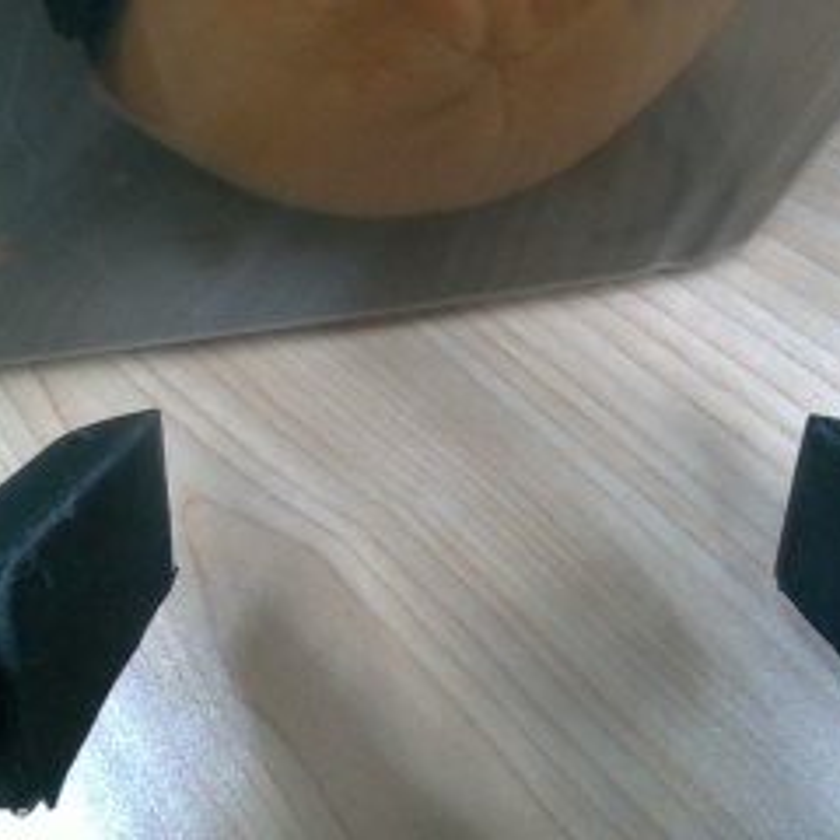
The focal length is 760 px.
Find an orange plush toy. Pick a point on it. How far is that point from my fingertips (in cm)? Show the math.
Where the fingertips would meet: at (458, 463), depth ≈ 11.2 cm
Orange plush toy: at (365, 106), depth ≈ 9.5 cm
Forward = object depth − fingertip depth = 9.5 − 11.2 = -1.7 cm
Right of the fingertips ≈ -1.3 cm
Down from the fingertips ≈ -4.6 cm
Total distance = √(forward² + right² + down²) = √((-1.7)² + (-1.3)² + (-4.6)²) = 5.1 cm
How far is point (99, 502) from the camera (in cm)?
7.5
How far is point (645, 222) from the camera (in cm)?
12.8
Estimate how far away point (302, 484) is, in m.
0.127
